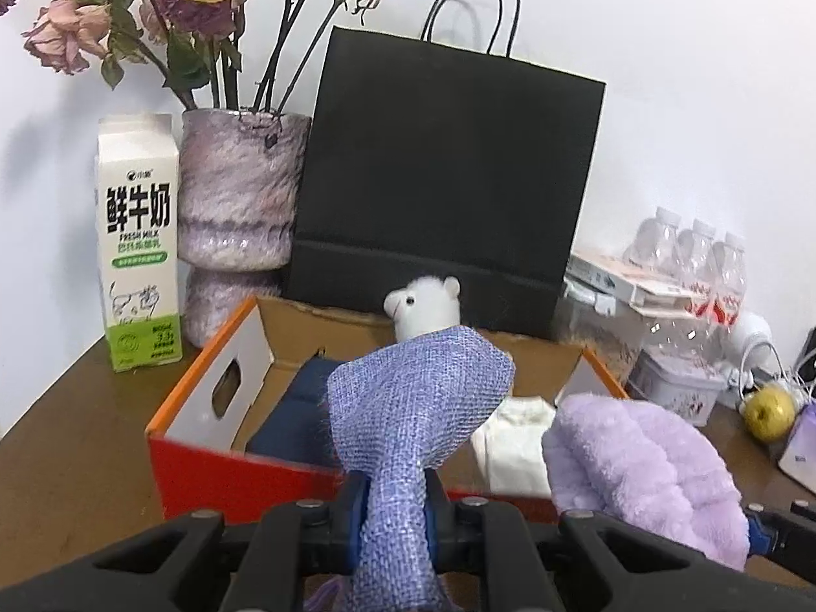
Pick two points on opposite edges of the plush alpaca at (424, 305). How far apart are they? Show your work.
True size ≈ 6.1 cm
Edges: (389, 315), (458, 296)
Size in pixels = √((458 − 389)² + (315 − 296)²) = 72 px
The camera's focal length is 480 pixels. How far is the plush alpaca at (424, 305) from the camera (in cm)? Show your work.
Depth = focal length × true size ÷ size in pixels = 480 × 6.1 ÷ 72 = 40.7 cm
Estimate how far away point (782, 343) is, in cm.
59.9
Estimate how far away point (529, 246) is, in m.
0.423
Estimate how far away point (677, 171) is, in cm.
49.4
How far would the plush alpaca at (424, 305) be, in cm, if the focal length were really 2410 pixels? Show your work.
Depth = focal length × true size ÷ size in pixels = 2410 × 6.1 ÷ 72 = 204.2 cm
